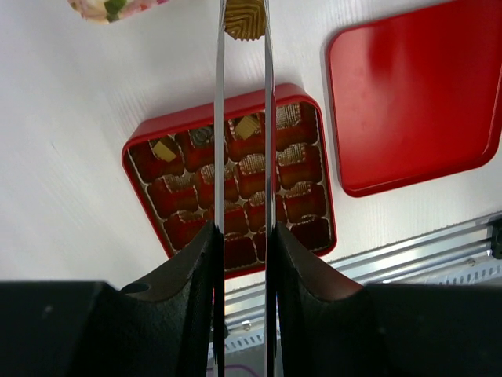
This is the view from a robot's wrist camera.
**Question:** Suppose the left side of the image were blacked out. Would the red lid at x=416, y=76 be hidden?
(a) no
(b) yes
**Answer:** a

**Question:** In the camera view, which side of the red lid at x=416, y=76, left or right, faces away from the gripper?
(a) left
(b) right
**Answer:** b

